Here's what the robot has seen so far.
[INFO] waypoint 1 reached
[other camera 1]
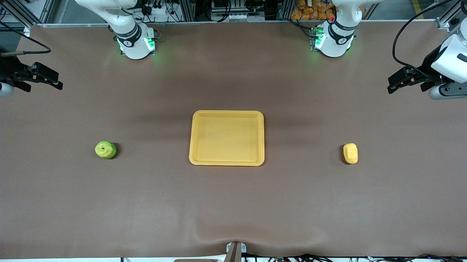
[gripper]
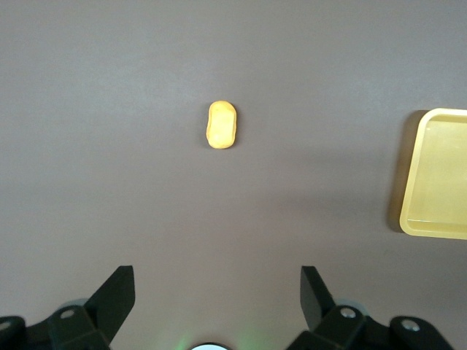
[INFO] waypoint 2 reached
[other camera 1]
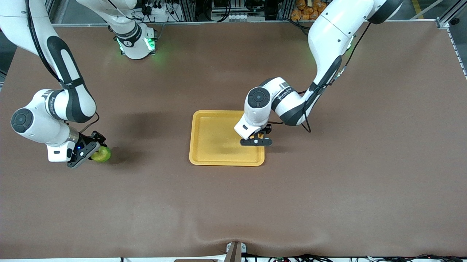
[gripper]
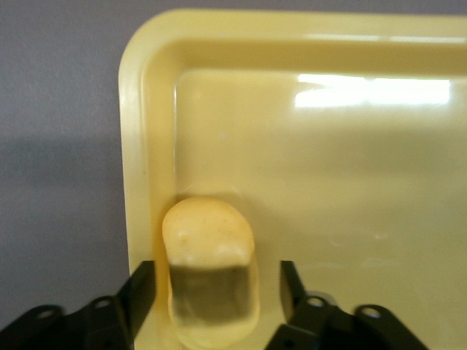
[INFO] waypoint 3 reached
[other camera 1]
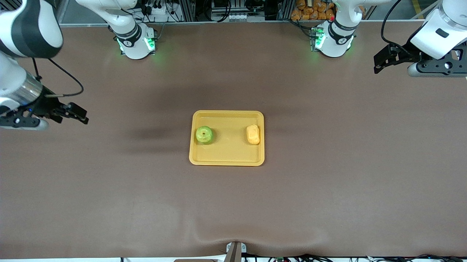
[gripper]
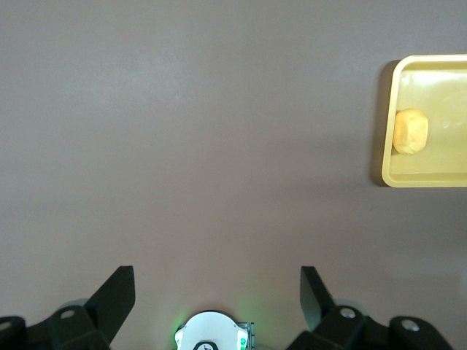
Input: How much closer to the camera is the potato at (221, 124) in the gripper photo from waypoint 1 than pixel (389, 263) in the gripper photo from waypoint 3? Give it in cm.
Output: 13.5 cm.
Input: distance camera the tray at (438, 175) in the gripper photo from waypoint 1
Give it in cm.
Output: 59.0 cm.
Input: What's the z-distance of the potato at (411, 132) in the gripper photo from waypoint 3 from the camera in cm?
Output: 56.2 cm.
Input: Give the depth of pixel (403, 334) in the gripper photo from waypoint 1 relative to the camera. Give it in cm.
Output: 9.2 cm.
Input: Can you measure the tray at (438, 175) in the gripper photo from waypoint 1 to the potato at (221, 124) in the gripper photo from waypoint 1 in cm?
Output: 46.8 cm.
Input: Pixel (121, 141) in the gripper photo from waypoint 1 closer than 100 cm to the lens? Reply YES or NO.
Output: YES.
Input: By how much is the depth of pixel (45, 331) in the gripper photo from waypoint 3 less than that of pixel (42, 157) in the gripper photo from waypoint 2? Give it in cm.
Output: 9.5 cm.
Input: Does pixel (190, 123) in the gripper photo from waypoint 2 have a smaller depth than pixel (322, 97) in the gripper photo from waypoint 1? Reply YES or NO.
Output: YES.
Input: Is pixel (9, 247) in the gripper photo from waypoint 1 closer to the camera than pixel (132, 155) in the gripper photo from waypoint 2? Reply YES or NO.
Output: NO.
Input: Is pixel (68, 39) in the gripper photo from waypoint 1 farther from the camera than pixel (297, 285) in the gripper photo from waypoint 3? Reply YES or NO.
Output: NO.
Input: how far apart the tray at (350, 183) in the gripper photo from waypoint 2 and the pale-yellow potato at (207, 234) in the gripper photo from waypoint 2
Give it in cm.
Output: 10.8 cm.
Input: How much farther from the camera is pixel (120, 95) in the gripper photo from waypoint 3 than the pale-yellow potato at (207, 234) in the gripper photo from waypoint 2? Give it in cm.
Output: 42.5 cm.
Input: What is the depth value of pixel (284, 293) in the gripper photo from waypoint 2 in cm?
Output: 13.9 cm.
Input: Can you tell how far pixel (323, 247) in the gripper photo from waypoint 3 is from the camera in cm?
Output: 66.6 cm.
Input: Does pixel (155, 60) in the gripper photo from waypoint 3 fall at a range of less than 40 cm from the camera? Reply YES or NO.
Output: NO.
